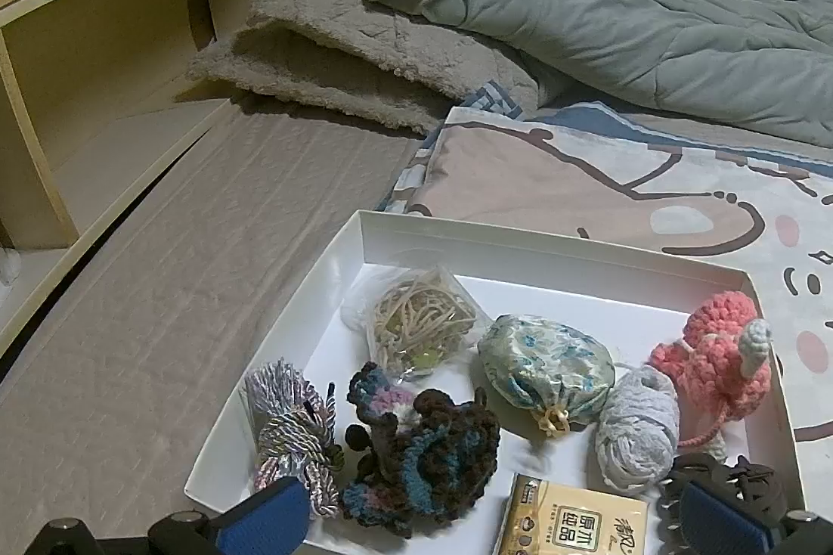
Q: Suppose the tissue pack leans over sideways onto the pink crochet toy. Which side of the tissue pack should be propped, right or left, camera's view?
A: right
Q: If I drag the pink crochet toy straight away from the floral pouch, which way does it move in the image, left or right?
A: right
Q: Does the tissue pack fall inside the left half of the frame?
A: no
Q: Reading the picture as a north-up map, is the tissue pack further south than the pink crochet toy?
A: yes
